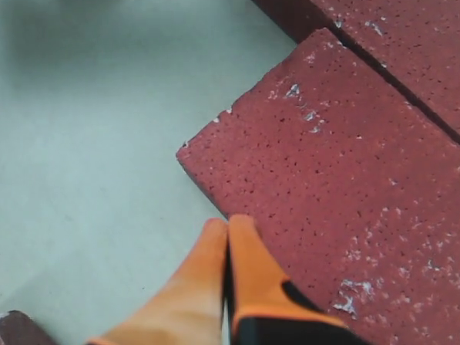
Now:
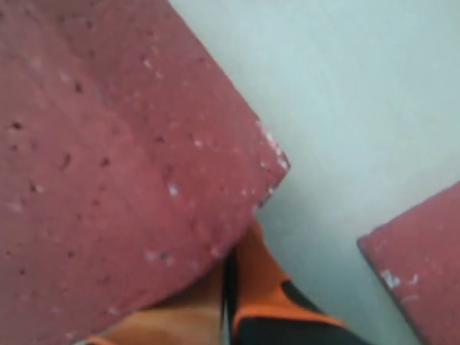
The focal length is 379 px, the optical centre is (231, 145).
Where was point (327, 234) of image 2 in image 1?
[154, 168]
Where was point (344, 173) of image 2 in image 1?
[160, 126]
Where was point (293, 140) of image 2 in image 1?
[124, 112]
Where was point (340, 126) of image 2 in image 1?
[153, 97]
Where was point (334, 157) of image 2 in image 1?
[152, 117]
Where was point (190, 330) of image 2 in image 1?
on the gripper
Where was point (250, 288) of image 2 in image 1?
on the gripper
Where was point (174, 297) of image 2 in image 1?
on the gripper
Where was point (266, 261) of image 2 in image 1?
on the gripper
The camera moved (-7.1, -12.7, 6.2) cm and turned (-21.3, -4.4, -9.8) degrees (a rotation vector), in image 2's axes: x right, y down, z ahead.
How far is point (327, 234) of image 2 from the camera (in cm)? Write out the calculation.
Same point in image 1: (154, 168)
Lens distortion: small
Without the rotation = (154, 168) rotated by (21.3, 4.4, 9.8) degrees = (190, 13)
Disparity in y = 13 - 234 = -221 px
Pixels from centre = 13 - 145 = -132 px
Depth = (focal length * move down - pixels from centre * move ahead) / disparity = (379 * (-12.7) - (-132) * 6.2) / (-221) = (-4813.3 - (-818.4)) / (-221) = -3994.9 / (-221) = 18.1 cm
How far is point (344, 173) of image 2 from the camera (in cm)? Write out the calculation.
Same point in image 1: (160, 126)
Lens distortion: small
Without the rotation = (160, 126) rotated by (21.3, 4.4, 9.8) degrees = (202, -34)
Disparity in y = -34 - 173 = -207 px
Pixels from centre = -34 - 145 = -179 px
Depth = (focal length * move down - pixels from centre * move ahead) / disparity = (379 * (-12.7) - (-179) * 6.2) / (-207) = (-4813.3 - (-1109.8)) / (-207) = -3703.5 / (-207) = 17.9 cm
